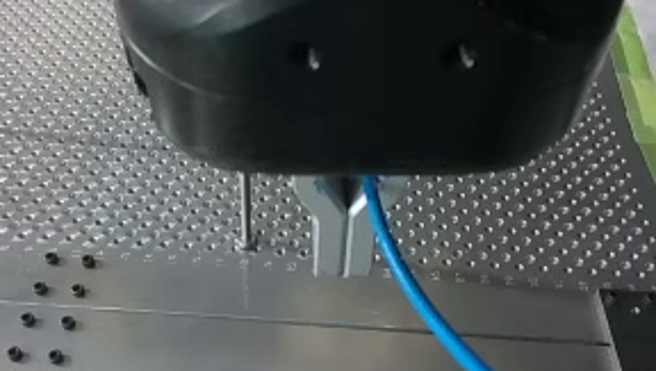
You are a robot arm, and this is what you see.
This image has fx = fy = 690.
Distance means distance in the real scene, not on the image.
I'd like to know the distance between the point at x=158, y=349 and the point at x=641, y=224. Roughly is fine. Don't use digits. Answer: forty-three centimetres
What is the true 3D distance from the point at x=411, y=262 to the point at x=540, y=258? Roughly is fine. Don't use digits. Answer: eleven centimetres
What's the distance from my viewpoint to the point at x=611, y=203? Roughly is fine. Don't use digits. Answer: sixty-five centimetres
So how far away from us is the point at x=171, y=251 in this picture? Roughly is fine. Don't use digits. Answer: fifty-seven centimetres
